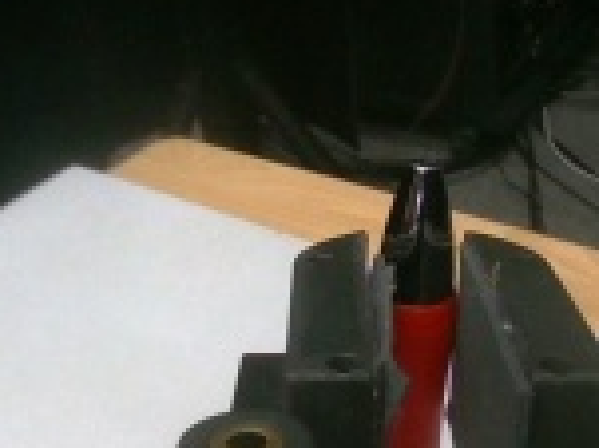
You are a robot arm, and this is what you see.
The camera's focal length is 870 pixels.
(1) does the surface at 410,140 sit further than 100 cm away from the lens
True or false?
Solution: True.
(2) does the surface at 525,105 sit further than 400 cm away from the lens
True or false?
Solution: False.
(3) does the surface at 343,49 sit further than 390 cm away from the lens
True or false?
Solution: False.
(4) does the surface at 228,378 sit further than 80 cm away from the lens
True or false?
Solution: False.
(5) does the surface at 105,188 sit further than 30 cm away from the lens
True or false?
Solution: True.
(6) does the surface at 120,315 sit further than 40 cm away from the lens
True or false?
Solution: True.
